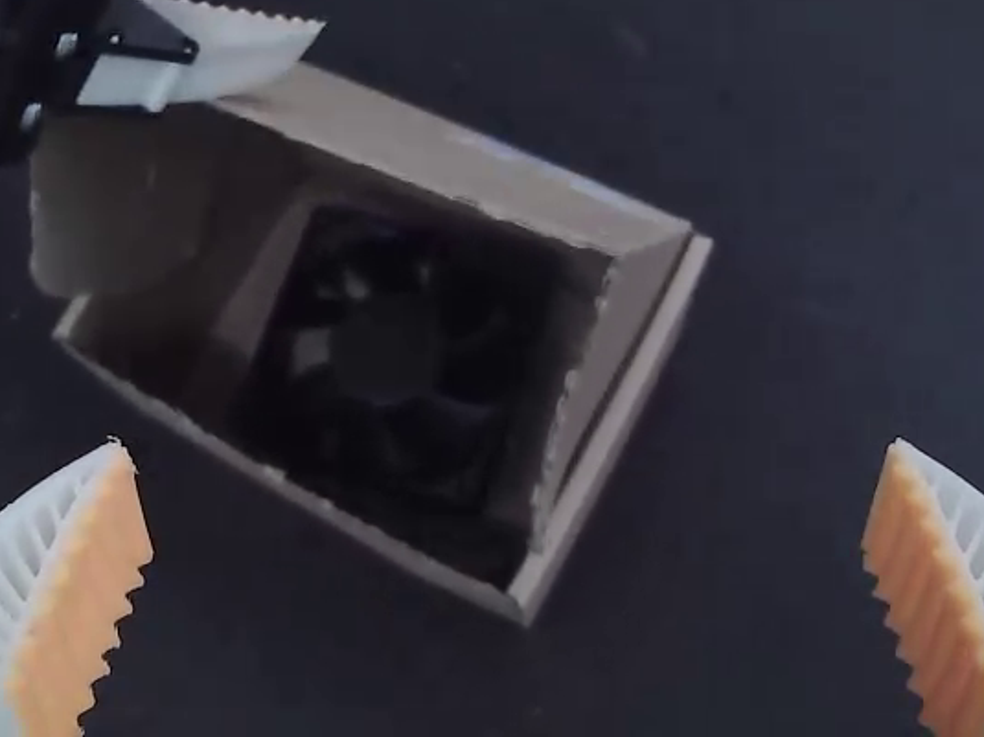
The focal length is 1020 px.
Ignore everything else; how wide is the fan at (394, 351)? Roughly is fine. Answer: 0.10 m
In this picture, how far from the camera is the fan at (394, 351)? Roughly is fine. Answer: 0.37 m
